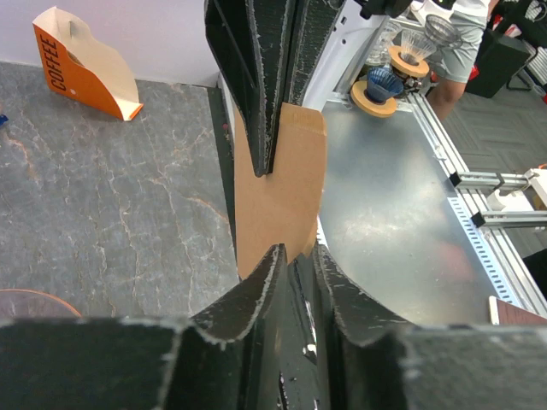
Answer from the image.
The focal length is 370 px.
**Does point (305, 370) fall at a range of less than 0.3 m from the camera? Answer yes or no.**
no

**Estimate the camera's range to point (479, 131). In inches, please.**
104.2 in

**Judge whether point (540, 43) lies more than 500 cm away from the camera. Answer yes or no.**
no

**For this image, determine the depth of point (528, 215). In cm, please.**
82.0 cm

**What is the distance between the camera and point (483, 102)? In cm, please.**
297.6 cm

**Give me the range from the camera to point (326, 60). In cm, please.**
45.7 cm

